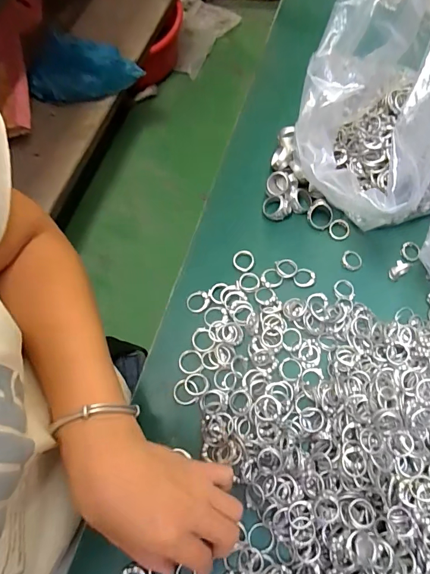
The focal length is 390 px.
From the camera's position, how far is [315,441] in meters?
0.311

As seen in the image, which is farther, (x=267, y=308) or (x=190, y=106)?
(x=190, y=106)

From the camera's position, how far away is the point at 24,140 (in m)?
1.158

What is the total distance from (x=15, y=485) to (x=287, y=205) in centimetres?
32.3

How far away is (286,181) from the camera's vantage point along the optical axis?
410 millimetres

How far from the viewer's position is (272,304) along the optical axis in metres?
0.371

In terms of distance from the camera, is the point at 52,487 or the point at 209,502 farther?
the point at 52,487

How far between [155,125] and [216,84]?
10.16 inches

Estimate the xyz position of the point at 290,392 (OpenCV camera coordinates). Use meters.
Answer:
(0.071, 0.096, 0.332)

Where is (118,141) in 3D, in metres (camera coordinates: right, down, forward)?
(-0.292, -0.471, 1.411)

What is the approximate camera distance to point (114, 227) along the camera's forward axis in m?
1.363

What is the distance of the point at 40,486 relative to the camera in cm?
28.3

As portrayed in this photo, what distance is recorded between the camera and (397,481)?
26.8cm

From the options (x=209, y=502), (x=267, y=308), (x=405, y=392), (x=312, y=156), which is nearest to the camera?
(x=209, y=502)

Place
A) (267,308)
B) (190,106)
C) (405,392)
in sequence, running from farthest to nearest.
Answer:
(190,106) → (267,308) → (405,392)

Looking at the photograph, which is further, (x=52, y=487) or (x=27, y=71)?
(x=27, y=71)

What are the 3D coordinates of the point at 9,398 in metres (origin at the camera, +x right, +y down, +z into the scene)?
(-0.105, 0.061, 0.225)

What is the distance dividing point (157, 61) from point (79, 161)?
16.84 inches

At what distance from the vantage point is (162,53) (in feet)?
4.188

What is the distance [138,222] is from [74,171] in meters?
0.288

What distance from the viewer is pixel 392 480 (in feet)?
0.874

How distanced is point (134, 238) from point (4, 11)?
64.0 cm

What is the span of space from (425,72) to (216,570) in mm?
403
